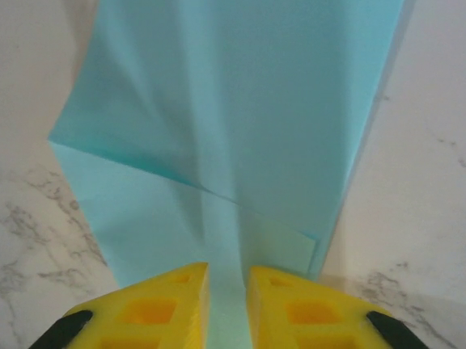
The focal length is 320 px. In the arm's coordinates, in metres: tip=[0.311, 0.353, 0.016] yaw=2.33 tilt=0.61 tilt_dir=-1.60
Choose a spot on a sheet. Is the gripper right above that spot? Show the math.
Sheet: pixel (238, 82)
Spot straight below the gripper: (235, 277)
Error right in the image ≈ 0.003 m
Error up in the image ≈ 0.058 m
Image right, in the arm's axes = (cos(yaw), sin(yaw)) = (cos(2.33), sin(2.33)) = (-0.688, 0.725)
Image up, in the arm's axes = (-sin(yaw), cos(yaw)) = (-0.725, -0.688)
Move = error right × image right + error up × image up = 0.003 × (-0.688, 0.725) + 0.058 × (-0.725, -0.688) = (-0.044, -0.038) m
New position = tip + move = (0.311, 0.353) + (-0.044, -0.038) = (0.267, 0.315) m
Distance to move = √((-0.044)² + (-0.038)²) = 0.058 m
Lined up (within 0.02 m)? 0.058 ≥ 0.02, so no
